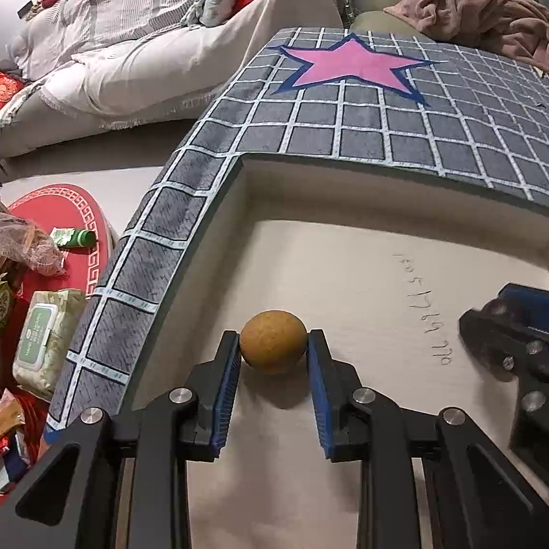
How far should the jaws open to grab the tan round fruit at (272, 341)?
2.6 centimetres
